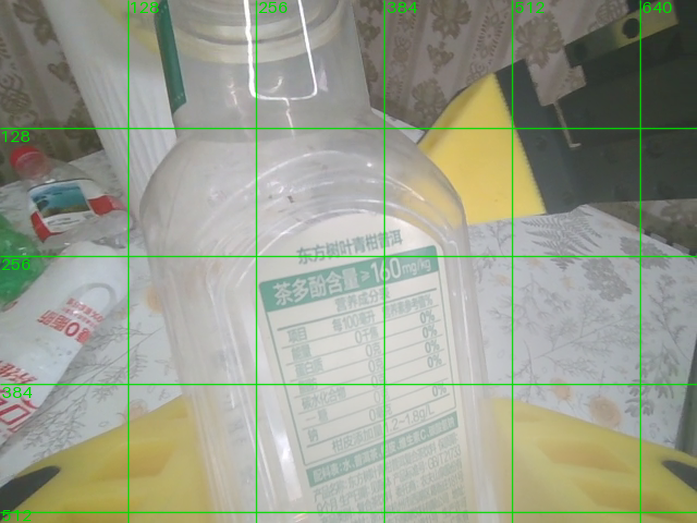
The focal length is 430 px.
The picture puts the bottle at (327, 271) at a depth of 63 millimeters.
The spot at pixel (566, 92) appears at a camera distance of 599 millimeters.
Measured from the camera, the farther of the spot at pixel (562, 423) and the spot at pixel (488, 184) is the spot at pixel (488, 184).
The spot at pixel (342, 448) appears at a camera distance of 64 millimeters.
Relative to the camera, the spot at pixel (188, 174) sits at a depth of 69 millimeters.
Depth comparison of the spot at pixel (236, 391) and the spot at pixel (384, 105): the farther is the spot at pixel (384, 105).
